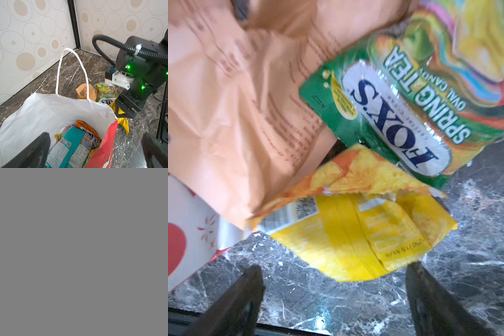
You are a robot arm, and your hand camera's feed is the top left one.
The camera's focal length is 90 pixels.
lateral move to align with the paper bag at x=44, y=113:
14.9cm to the left
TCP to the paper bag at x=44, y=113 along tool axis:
14.9cm
